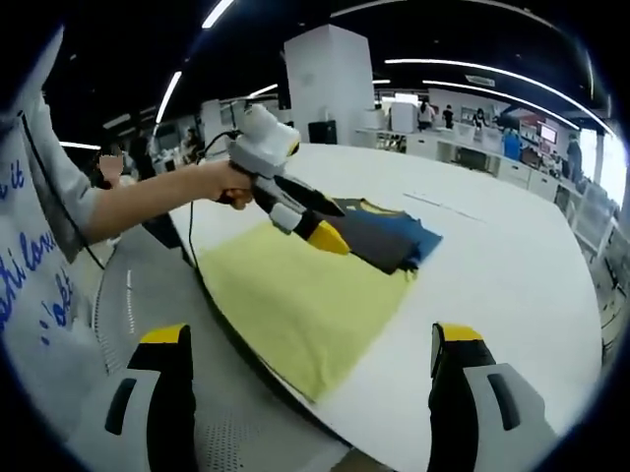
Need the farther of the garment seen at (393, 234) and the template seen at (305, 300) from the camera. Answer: The garment
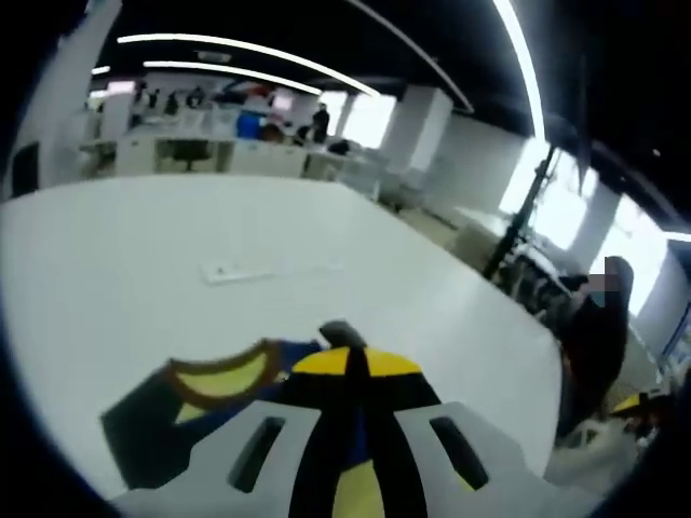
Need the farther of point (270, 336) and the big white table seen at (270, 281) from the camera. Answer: The big white table seen at (270, 281)
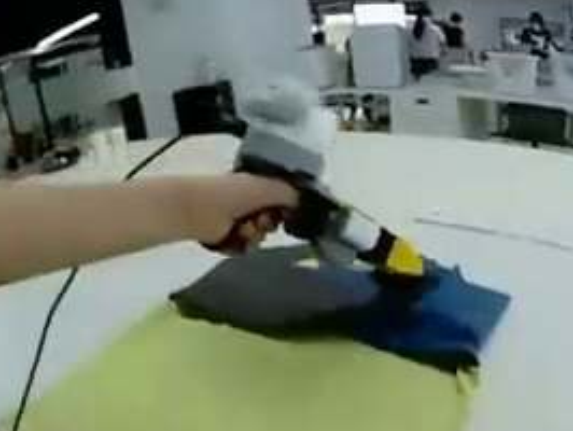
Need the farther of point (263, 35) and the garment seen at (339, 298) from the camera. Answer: Point (263, 35)
